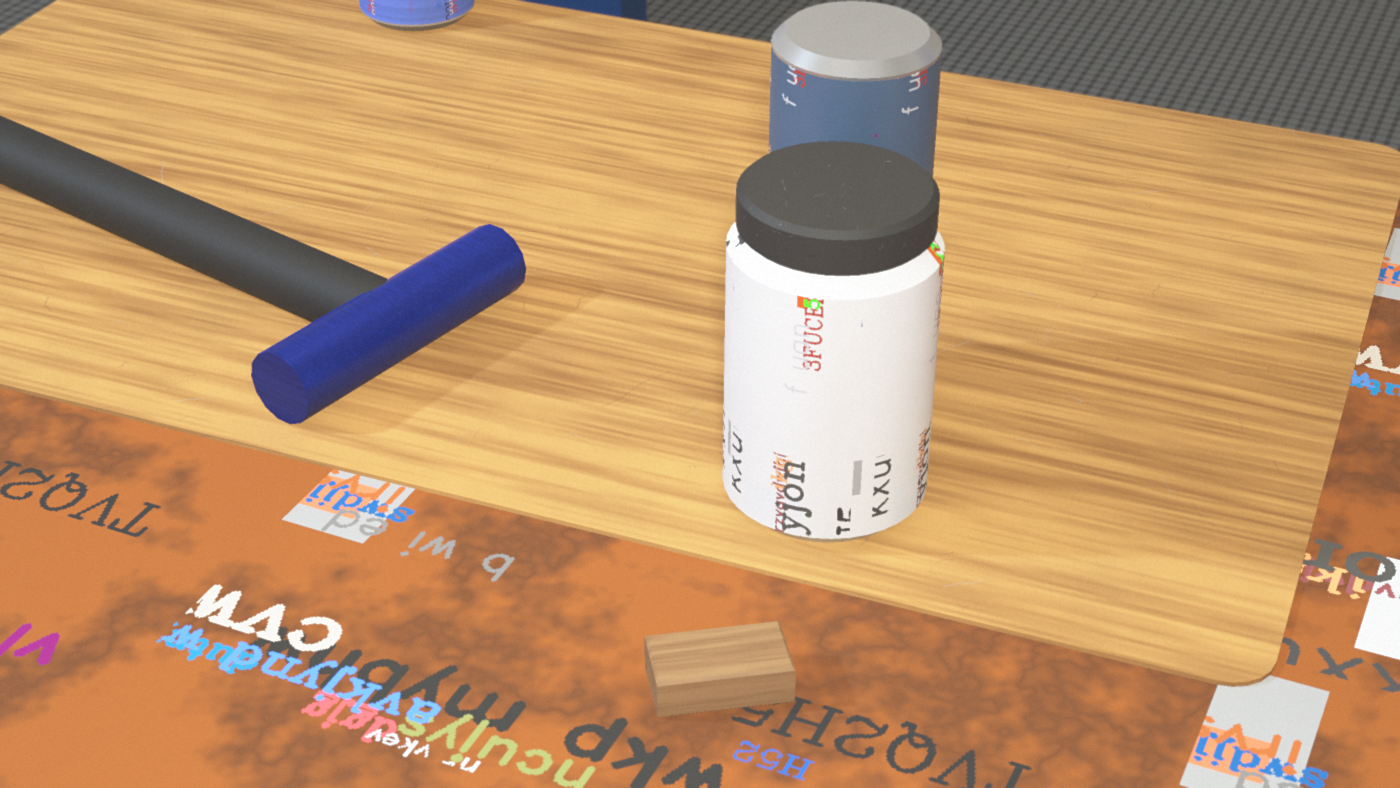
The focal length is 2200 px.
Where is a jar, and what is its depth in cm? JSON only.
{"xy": [831, 339], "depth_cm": 63.7}
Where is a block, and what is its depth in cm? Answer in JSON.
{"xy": [719, 669], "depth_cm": 61.6}
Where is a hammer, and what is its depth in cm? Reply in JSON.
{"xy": [276, 271], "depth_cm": 78.1}
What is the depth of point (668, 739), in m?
0.611
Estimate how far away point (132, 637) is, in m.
0.646
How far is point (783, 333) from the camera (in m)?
0.640
